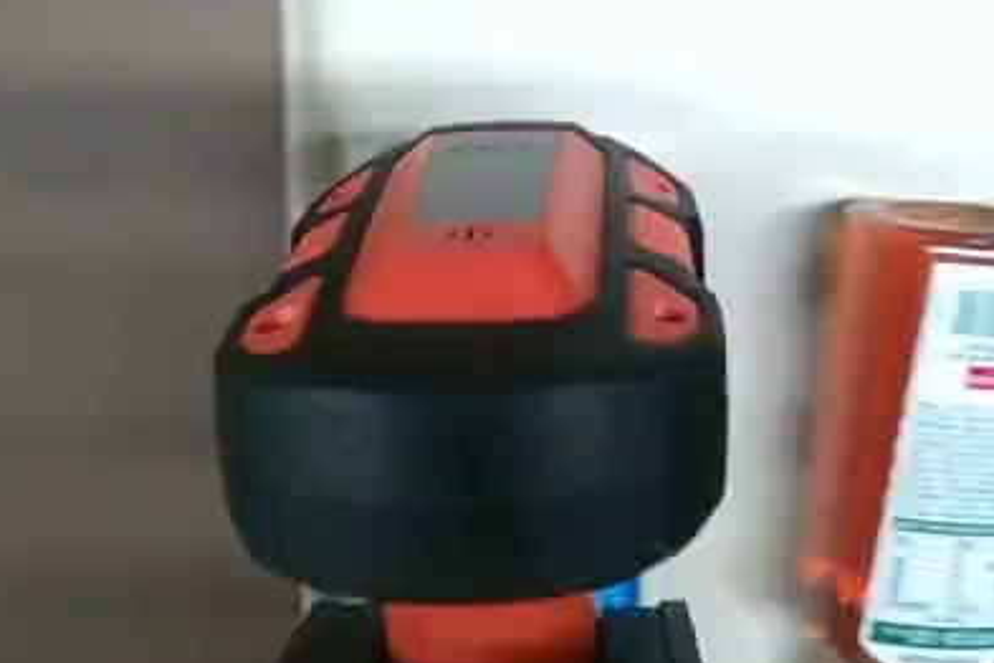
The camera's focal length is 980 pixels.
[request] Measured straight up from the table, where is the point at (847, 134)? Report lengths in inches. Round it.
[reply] 0 in
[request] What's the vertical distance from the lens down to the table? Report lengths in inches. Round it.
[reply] 12 in
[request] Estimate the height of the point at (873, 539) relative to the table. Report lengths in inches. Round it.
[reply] 2 in
